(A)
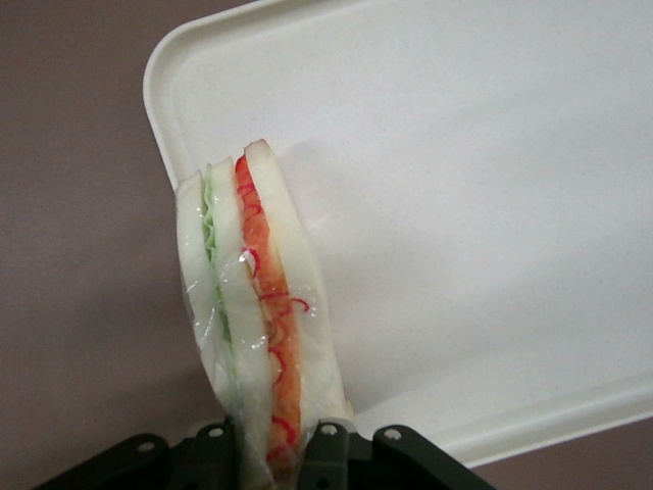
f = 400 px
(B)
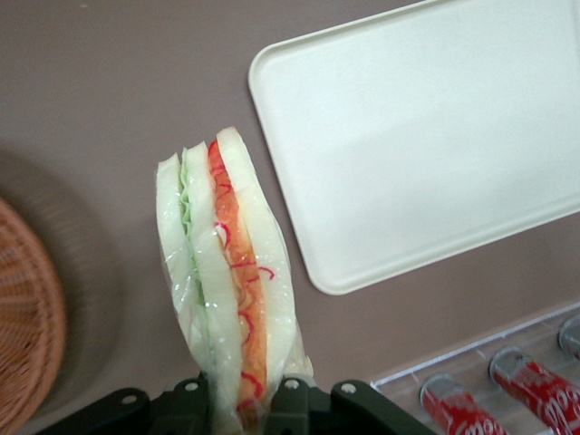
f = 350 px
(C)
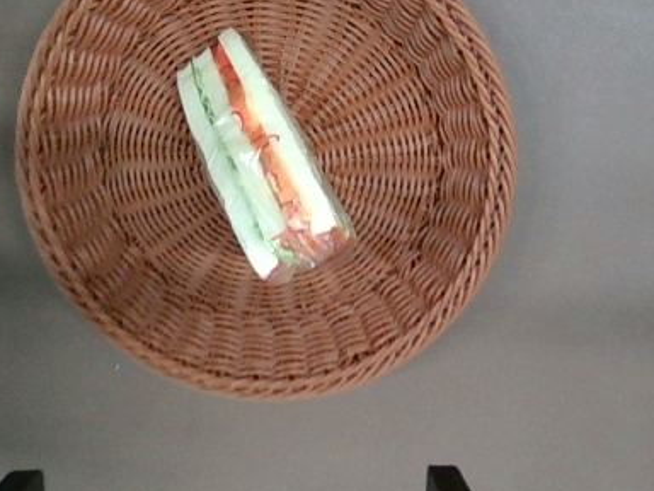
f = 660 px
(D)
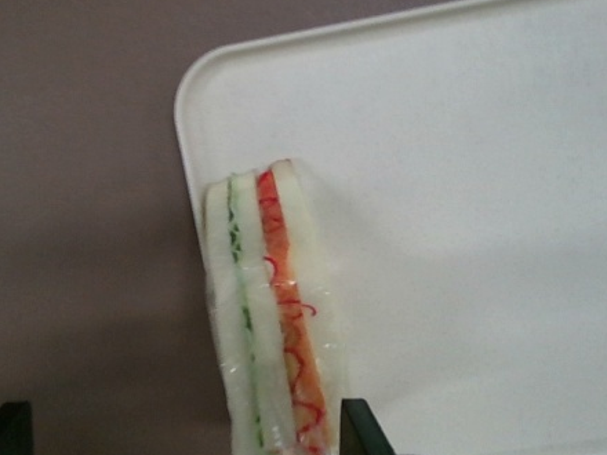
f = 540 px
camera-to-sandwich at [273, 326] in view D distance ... 227 mm
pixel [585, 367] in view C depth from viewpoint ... 480 mm
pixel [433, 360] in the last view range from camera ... 303 mm
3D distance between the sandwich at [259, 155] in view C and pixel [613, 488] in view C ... 383 mm
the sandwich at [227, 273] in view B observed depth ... 134 mm
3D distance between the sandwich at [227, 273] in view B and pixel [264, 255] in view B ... 16 mm
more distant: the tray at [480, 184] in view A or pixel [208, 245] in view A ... the tray at [480, 184] in view A
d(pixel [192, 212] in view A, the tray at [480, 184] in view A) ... 148 mm
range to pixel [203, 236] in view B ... 141 mm
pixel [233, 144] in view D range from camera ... 279 mm
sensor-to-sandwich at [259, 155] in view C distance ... 340 mm
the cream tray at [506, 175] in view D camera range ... 286 mm
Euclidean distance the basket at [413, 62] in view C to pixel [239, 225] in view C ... 162 mm
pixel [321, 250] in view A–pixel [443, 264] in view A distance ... 67 mm
